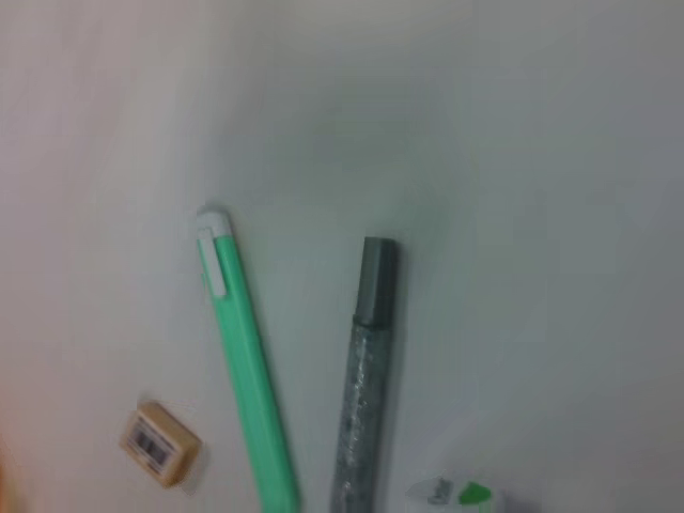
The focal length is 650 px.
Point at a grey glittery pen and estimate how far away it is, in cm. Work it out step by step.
Pixel: (362, 397)
Opposite edges: (346, 374), (389, 379)
Apparent size = √((389 - 346)² + (379 - 374)²) = 43 px
Physical size ≈ 1.6 cm
Depth = focal length · physical size / apparent size = 650 · 1.6 / 43 = 24.2 cm
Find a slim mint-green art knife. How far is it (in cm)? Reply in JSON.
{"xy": [248, 363], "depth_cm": 26.1}
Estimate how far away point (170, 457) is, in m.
0.275
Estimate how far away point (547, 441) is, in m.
0.220
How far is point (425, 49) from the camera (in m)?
0.242
